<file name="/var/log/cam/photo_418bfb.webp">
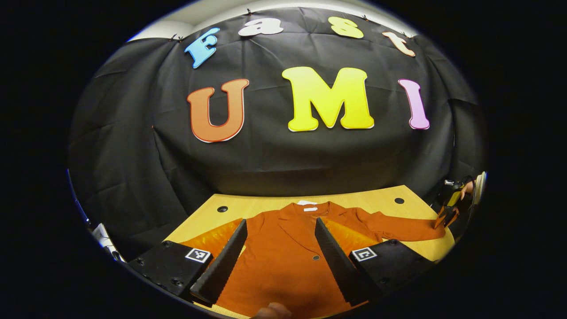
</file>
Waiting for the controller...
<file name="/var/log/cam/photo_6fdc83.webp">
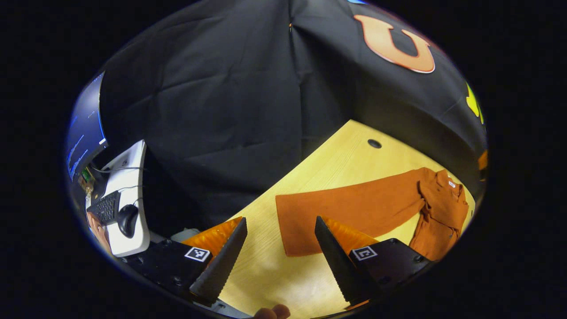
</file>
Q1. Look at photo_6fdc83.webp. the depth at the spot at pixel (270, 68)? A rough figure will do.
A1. 42 cm

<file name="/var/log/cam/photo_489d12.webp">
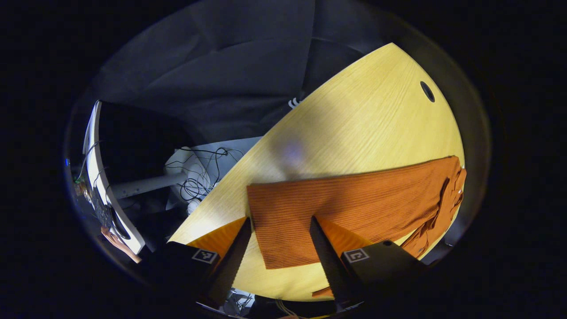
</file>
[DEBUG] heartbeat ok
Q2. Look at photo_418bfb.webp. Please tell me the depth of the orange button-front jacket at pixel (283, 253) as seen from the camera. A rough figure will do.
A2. 33 cm

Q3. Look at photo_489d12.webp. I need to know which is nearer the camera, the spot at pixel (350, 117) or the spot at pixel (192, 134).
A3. the spot at pixel (350, 117)

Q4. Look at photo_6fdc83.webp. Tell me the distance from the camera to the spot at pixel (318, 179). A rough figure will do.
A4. 28 cm

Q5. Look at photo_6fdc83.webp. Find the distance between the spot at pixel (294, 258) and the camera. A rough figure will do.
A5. 16 cm

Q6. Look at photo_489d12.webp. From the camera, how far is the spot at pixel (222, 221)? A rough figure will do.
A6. 13 cm

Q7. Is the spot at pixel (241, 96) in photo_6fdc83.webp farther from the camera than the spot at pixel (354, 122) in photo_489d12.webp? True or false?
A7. true

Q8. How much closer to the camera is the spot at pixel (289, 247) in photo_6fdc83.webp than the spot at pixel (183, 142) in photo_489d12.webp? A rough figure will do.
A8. 66 cm

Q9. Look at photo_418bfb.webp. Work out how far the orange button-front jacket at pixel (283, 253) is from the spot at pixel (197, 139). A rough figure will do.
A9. 63 cm

